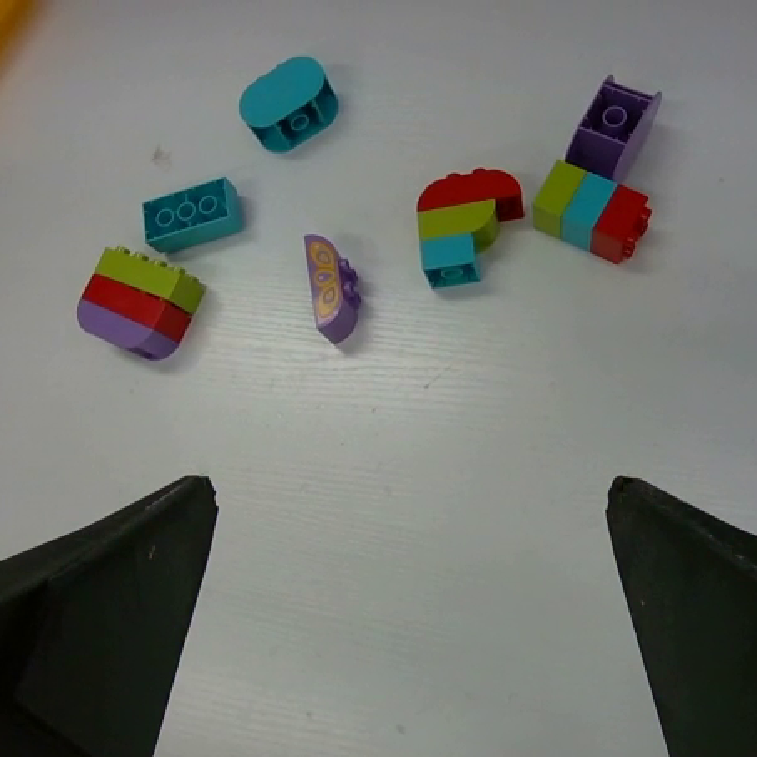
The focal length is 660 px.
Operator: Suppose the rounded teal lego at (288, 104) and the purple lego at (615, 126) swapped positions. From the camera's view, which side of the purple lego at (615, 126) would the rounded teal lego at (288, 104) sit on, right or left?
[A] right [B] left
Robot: A
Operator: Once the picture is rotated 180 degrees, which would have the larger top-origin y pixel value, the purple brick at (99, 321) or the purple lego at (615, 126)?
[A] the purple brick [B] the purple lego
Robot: B
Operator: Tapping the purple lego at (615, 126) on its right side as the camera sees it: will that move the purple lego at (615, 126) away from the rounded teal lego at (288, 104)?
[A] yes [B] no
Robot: B
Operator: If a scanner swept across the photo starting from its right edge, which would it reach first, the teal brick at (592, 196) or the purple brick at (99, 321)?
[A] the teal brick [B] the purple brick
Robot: A
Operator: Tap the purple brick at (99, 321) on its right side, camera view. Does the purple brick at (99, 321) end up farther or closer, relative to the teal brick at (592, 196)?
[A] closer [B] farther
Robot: B
